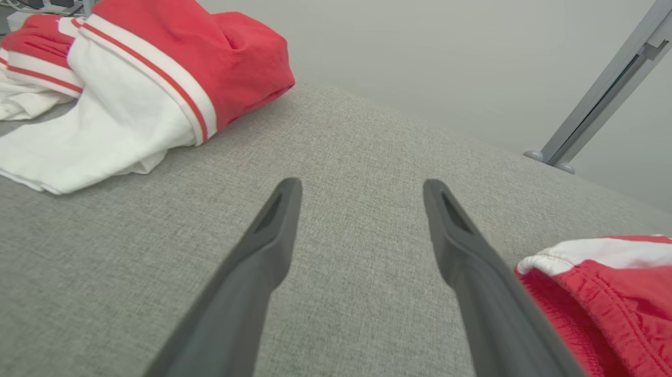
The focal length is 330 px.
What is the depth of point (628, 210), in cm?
33.3
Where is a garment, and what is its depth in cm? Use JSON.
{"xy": [180, 66], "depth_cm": 19.4}
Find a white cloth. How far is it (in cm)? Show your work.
Location: (110, 139)
Opposite edges: (46, 190), (147, 77)
Span in pixels = √((147 - 46)² + (190 - 77)²) = 152 px
Physical span ≈ 8.0 cm
Depth = focal length · physical span / span in pixels = 330 · 8.0 / 152 = 17.4 cm
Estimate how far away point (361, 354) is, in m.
0.147
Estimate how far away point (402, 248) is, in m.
0.199
